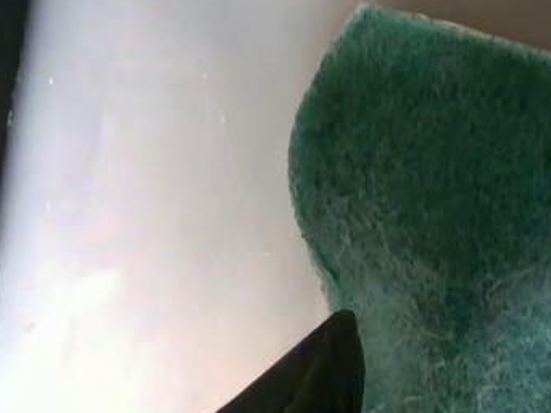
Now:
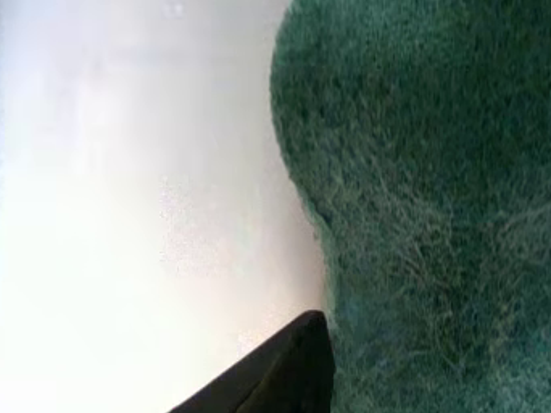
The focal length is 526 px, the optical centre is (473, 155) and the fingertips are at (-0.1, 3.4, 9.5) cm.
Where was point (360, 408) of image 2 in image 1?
out of view
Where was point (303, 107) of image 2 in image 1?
[317, 177]
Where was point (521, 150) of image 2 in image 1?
[508, 221]
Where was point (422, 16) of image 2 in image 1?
[425, 104]
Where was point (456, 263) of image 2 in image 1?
[449, 318]
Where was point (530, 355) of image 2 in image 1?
[514, 401]
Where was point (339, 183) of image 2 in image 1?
[346, 243]
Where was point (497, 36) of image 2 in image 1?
[489, 122]
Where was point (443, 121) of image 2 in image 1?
[441, 195]
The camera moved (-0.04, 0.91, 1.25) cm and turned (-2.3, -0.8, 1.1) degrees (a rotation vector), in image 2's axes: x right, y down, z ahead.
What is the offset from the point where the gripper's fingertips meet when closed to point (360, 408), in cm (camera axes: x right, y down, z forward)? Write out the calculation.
In image 1: out of view, so can't triangulate
Depth ~ 9.5 cm
Right of the camera = (x - centre x) * depth / focal length = (360 - 473) * 9.5 / 526 = -2.0 cm
Down from the camera = (y - centre y) * depth / focal length = (408 - 155) * 9.5 / 526 = 4.6 cm
From the fingertips = (right, down, depth) - fingertips = (-2.0, 4.6, 9.5) - (-0.1, 3.4, 9.5) = (-1.9, 1.2, 0.0) cm
Between the fingers? maybe
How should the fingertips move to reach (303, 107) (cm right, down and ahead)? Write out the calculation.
In image 1: (317, 177)
Lens distortion: small
Corrected for the turn = (317, 177) rotated by (2.3, 0.8, -1.1) degrees = (325, 159)
Disparity in y = 159 - 107 = 52 px
Pixels from centre = 159 - 155 = 4 px
Depth = (focal length * move down - pixels from centre * move ahead) / disparity = (526 * 0.91 - 4 * 1.25) / 52 = (478.66 - 5) / 52 = 473.66 / 52 = 9.1 cm
Right of the camera = (x - centre x) * depth / focal length = (303 - 473) * 9.1 / 526 = -2.9 cm
Down from the camera = (y - centre y) * depth / focal length = (107 - 155) * 9.1 / 526 = -0.8 cm
From the fingertips = (right, down, depth) - fingertips = (-2.9, -0.8, 9.1) - (-0.1, 3.4, 9.5) = (-2.8, -4.2, -0.4) cm
Between the fingers? no
